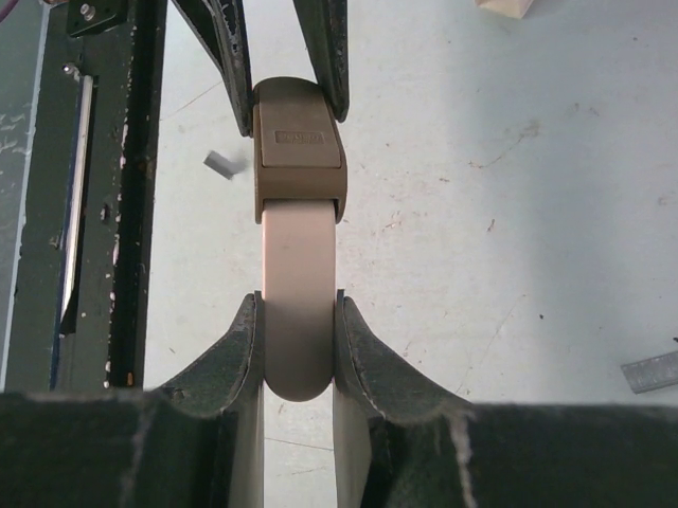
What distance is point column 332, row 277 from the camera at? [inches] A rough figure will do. 5
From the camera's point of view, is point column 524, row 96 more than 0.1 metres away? Yes
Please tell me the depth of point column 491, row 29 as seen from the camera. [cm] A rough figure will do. 27
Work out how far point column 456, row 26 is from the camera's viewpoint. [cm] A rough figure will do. 28
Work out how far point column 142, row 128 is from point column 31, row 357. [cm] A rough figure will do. 21
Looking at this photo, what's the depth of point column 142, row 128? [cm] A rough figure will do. 38
